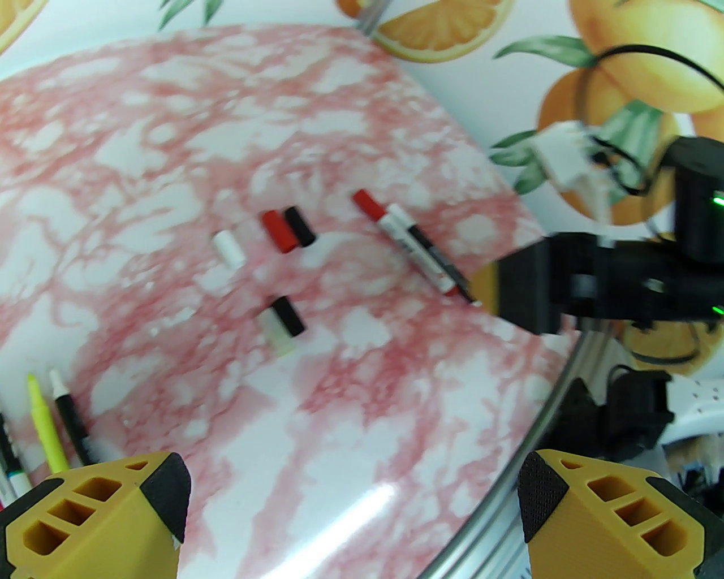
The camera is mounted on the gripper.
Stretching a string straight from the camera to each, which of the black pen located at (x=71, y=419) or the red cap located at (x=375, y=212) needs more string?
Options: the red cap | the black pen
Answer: the red cap
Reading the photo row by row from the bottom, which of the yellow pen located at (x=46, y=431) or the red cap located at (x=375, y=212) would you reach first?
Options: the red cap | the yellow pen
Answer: the yellow pen
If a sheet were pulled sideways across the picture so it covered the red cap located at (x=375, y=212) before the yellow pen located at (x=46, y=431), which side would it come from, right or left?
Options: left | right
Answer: right
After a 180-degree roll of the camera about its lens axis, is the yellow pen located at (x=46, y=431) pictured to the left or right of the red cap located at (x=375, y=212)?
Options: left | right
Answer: right
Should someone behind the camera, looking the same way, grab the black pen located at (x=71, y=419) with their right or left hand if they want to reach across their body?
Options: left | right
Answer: right
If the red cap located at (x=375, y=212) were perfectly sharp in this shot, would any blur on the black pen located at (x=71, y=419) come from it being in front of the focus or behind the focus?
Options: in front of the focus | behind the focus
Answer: in front of the focus
